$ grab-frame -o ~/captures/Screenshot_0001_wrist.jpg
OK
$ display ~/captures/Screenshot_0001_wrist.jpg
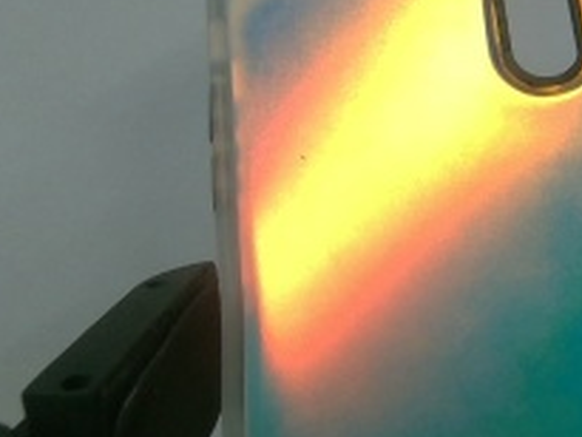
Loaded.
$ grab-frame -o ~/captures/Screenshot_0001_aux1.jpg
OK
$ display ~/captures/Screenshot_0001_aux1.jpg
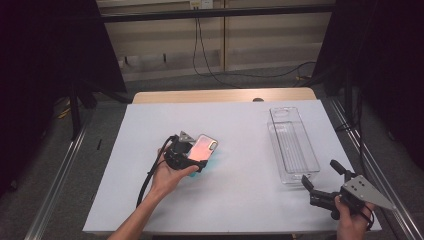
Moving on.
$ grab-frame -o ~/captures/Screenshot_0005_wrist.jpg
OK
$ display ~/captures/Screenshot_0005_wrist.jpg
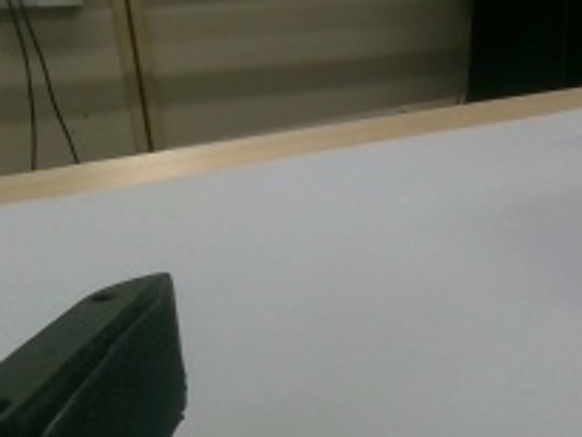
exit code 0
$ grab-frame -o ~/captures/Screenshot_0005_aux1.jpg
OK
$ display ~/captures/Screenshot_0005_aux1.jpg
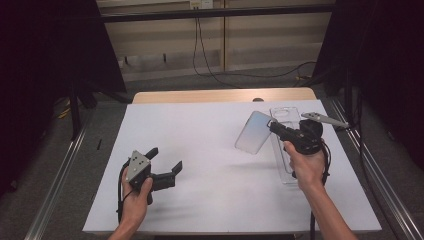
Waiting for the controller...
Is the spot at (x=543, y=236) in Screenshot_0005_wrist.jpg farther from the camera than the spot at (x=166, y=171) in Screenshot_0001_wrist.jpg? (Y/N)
Y
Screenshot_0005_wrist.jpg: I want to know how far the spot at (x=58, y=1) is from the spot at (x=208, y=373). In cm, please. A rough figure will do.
126 centimetres
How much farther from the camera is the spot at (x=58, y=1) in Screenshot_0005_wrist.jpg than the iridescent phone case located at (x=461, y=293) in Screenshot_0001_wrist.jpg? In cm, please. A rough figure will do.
126 centimetres
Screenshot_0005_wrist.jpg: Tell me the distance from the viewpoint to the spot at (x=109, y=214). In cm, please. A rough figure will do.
38 centimetres
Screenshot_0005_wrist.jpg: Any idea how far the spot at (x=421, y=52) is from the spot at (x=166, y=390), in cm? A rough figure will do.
187 centimetres
